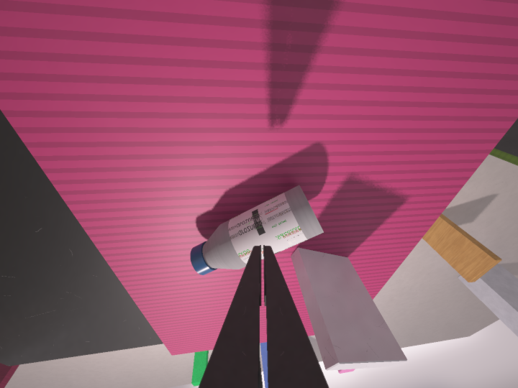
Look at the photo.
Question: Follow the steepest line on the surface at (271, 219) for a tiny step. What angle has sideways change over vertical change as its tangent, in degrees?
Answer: 31°

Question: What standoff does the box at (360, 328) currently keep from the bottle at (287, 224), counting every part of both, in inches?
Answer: 2.1 inches

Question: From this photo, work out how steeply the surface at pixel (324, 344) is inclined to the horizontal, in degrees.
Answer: 90°

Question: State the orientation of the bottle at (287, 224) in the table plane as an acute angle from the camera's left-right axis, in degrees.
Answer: 28°

